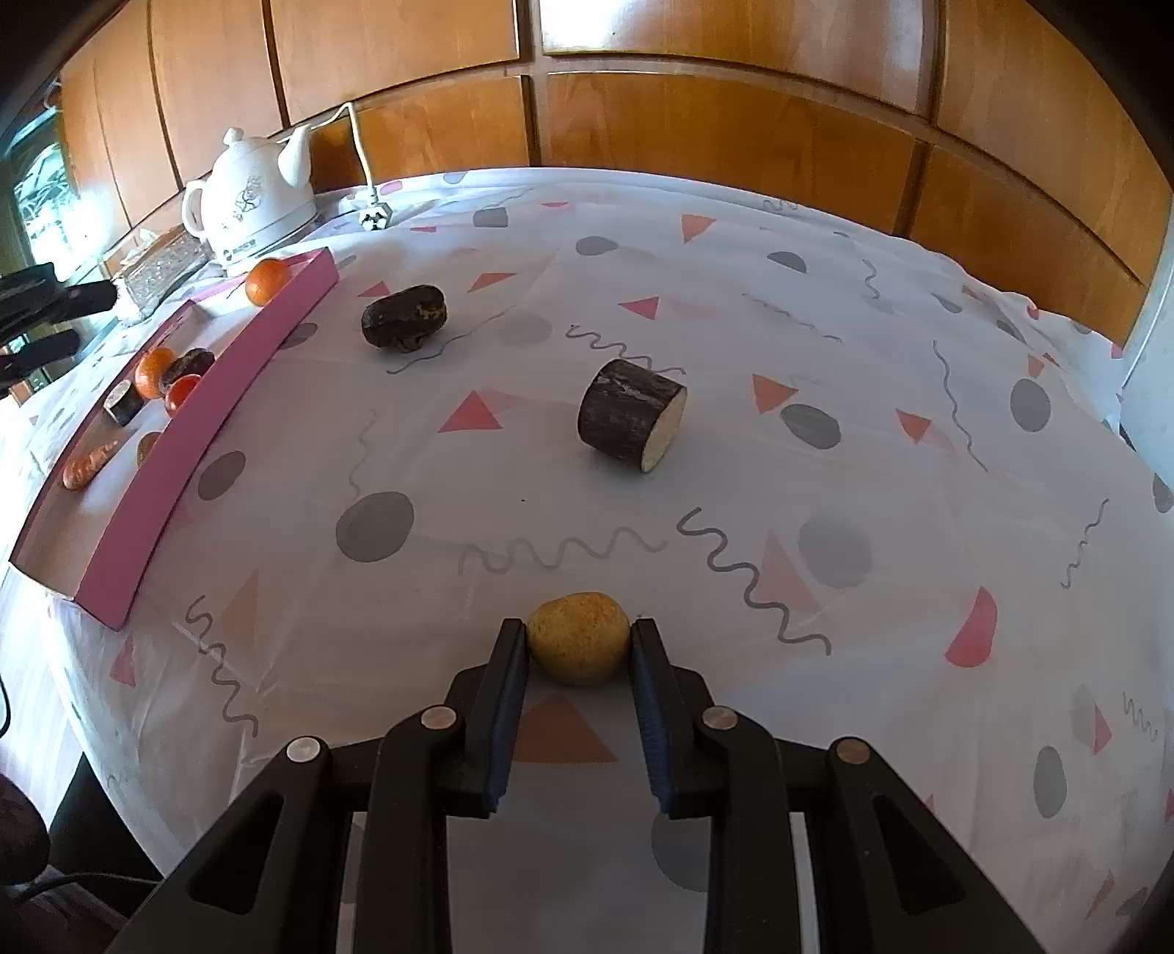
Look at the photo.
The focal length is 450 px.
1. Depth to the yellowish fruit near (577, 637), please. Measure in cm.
10.7
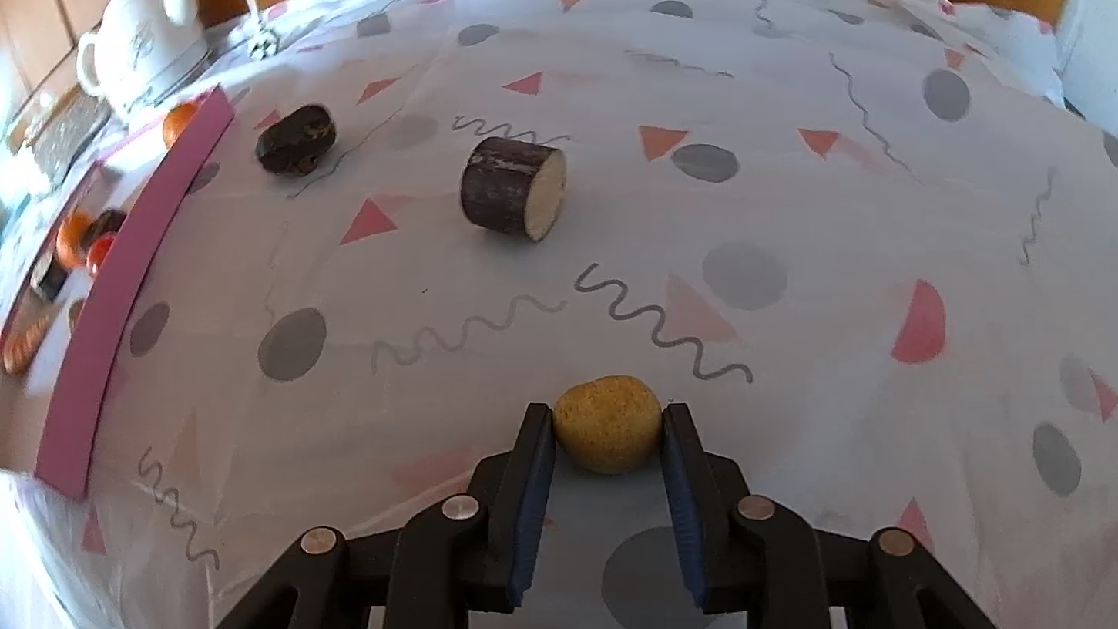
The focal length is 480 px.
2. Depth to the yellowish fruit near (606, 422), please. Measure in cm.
10.8
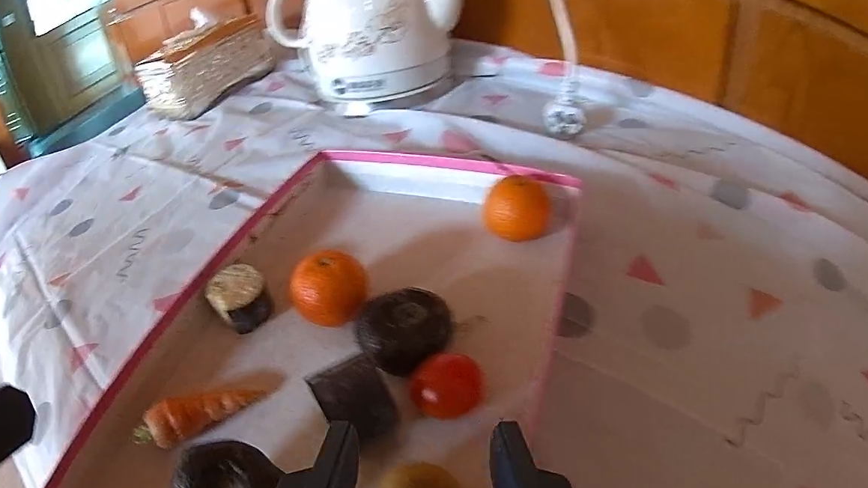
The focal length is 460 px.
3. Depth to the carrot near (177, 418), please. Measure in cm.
18.7
